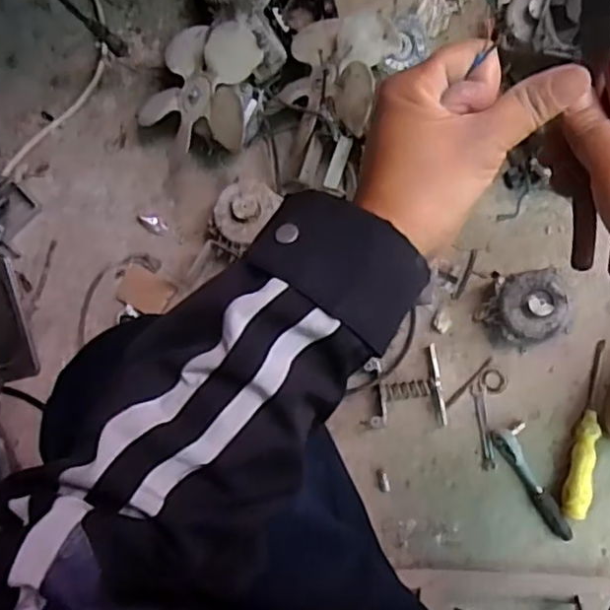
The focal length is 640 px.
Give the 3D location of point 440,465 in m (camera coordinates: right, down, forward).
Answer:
(0.161, 0.191, 0.764)

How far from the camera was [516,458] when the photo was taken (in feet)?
2.439

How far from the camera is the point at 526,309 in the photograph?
71.2 cm

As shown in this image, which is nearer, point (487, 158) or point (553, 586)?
point (487, 158)

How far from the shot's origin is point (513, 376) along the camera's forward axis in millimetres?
769

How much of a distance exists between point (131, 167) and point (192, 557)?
0.648 metres

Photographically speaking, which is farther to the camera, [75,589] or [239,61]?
[239,61]

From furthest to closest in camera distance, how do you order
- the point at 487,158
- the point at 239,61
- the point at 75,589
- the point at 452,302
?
the point at 452,302 → the point at 239,61 → the point at 487,158 → the point at 75,589

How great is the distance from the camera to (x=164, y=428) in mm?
279

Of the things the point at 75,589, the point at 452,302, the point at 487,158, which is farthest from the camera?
the point at 452,302

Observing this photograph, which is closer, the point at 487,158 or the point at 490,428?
the point at 487,158

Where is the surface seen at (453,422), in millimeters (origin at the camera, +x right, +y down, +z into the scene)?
(178, 141, 767)

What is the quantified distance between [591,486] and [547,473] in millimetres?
49

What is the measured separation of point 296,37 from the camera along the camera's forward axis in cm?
77.0

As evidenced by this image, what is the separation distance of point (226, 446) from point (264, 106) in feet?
1.923

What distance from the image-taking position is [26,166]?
82.6 cm

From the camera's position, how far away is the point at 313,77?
0.742 m

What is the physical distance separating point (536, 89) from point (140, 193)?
620mm

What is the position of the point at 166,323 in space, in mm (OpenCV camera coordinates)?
(-67, 9, 312)

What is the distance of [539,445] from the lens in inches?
29.81

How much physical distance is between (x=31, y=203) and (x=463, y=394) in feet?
1.956

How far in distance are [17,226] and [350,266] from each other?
674 millimetres

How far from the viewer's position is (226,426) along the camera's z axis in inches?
11.03
